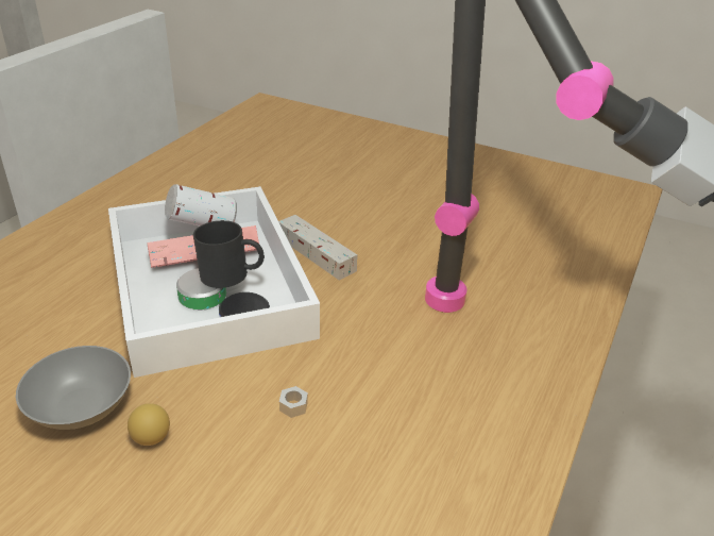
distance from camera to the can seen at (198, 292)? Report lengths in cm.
Approximately 116 cm
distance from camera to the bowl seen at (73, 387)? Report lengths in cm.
Approximately 102 cm
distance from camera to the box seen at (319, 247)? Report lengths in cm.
Approximately 129 cm
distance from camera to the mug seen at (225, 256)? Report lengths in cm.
Approximately 114 cm
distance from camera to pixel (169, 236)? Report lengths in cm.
Approximately 136 cm
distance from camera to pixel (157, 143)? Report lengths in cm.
Approximately 275 cm
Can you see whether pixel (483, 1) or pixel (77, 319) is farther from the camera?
Pixel (77, 319)
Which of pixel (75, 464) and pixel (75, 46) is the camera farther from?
Pixel (75, 46)
